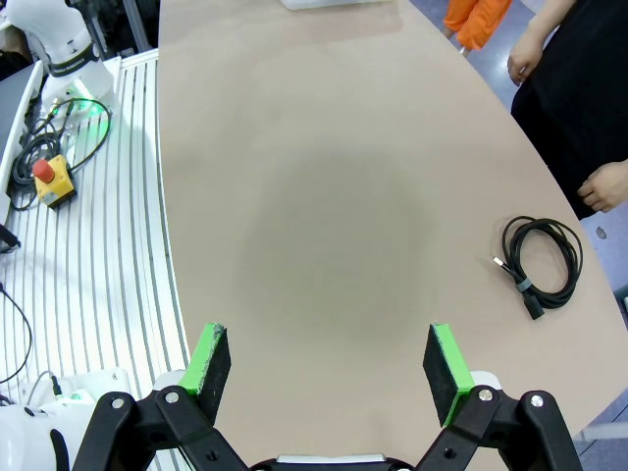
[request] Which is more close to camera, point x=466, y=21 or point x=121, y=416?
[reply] point x=121, y=416
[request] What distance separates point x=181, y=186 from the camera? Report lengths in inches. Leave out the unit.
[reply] 17.9
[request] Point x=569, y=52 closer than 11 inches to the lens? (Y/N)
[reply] N.
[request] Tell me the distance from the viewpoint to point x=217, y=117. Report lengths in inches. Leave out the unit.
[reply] 20.1
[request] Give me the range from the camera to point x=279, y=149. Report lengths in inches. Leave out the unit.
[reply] 19.1
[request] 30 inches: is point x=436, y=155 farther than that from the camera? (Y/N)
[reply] N.
